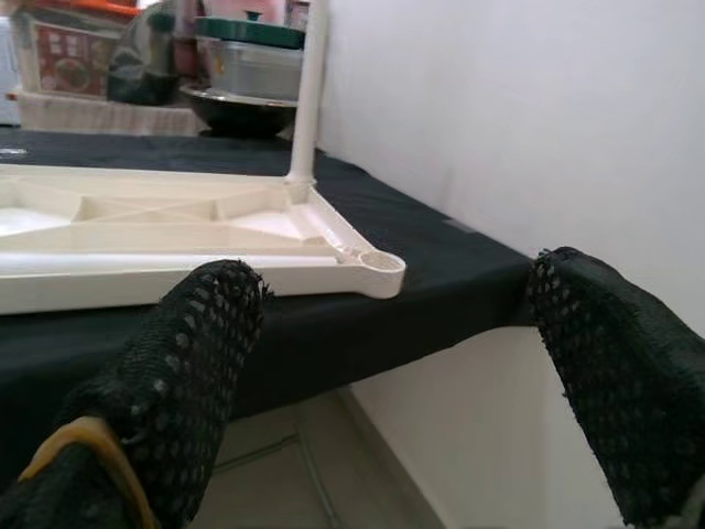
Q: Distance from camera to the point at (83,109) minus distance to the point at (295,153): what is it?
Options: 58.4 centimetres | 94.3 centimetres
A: 58.4 centimetres
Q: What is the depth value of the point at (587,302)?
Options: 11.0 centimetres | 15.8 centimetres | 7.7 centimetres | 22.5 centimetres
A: 7.7 centimetres
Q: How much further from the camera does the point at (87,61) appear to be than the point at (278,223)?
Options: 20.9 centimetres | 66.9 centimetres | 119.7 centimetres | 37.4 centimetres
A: 66.9 centimetres
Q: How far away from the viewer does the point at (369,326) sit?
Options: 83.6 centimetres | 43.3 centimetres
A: 43.3 centimetres
